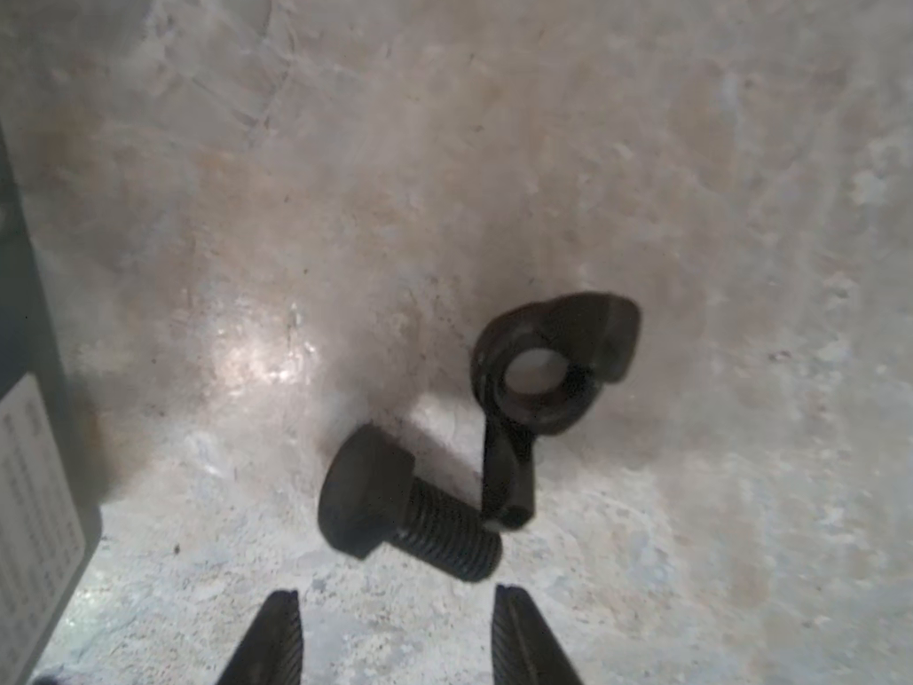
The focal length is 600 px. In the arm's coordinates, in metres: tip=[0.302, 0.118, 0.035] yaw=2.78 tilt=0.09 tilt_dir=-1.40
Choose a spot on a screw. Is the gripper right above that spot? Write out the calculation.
Screw: pixel (402, 523)
Going straight down, the gripper lands at: (408, 547)
Gap right in the picture ≈ -0.001 m
Gap up in the picture ≈ 0.006 m
Picture right, in the arm's axes = (cos(yaw), sin(yaw)) = (cos(2.78), sin(2.78)) = (-0.935, 0.354)
Picture up, in the arm's axes = (-sin(yaw), cos(yaw)) = (-0.354, -0.935)
Move = gap right * picture right + gap up * picture up = -0.001 * (-0.935, 0.354) + 0.006 * (-0.354, -0.935) = (-0.001, -0.006) m
Target = tip + move = (0.302, 0.118) + (-0.001, -0.006) = (0.301, 0.112) m
Length of the move = sqrt((-0.001)^2 + (-0.006)^2) = 0.006 m
Lined up (within 0.02 m)? 0.006 < 0.02, so yes
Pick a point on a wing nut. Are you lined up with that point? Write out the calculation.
Wing nut: pixel (540, 384)
Going straight down, the gripper lands at: (408, 547)
Gap right in the picture ≈ 0.022 m
Gap up in the picture ≈ 0.027 m
Picture right, in the arm's axes = (cos(yaw), sin(yaw)) = (cos(2.78), sin(2.78)) = (-0.935, 0.354)
Picture up, in the arm's axes = (-sin(yaw), cos(yaw)) = (-0.354, -0.935)
Move = gap right * picture right + gap up * picture up = 0.022 * (-0.935, 0.354) + 0.027 * (-0.354, -0.935) = (-0.030, -0.017) m
Target = tip + move = (0.302, 0.118) + (-0.030, -0.017) = (0.272, 0.101) m
Length of the move = sqrt((-0.030)^2 + (-0.017)^2) = 0.034 m
Lined up (within 0.02 m)? 0.034 >= 0.02, so no
